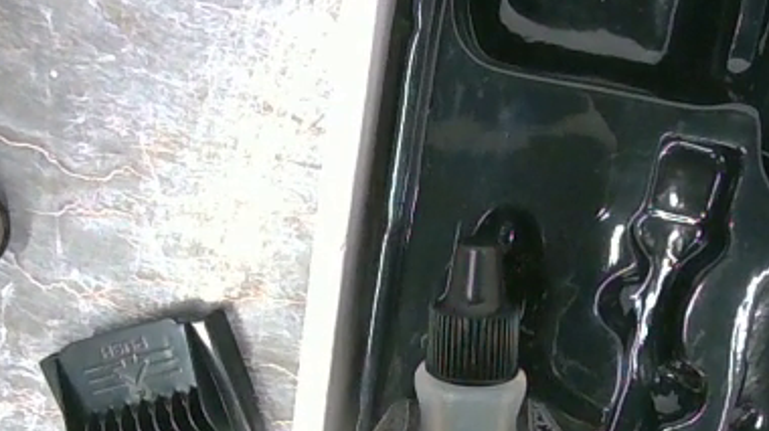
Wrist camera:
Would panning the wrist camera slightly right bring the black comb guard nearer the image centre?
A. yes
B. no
B
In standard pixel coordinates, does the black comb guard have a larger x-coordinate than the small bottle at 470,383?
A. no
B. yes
A
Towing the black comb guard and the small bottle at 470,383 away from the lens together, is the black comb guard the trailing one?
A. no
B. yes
A
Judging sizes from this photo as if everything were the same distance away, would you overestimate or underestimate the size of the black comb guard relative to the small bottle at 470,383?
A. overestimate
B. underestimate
B
